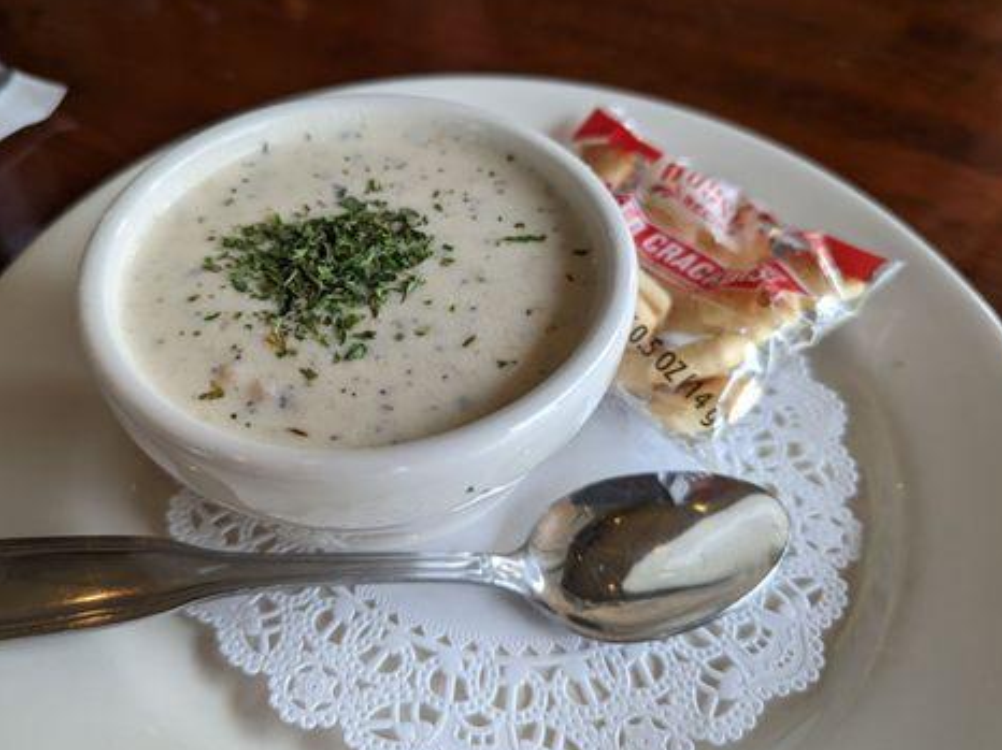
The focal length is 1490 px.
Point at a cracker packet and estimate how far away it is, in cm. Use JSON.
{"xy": [714, 284], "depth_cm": 33.9}
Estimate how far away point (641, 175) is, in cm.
36.4
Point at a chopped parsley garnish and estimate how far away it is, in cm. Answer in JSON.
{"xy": [325, 269], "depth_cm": 29.8}
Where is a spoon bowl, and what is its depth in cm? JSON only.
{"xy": [652, 553], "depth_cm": 29.8}
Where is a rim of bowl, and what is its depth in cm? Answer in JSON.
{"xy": [289, 454], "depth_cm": 26.2}
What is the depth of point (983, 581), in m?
0.285
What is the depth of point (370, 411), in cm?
27.5
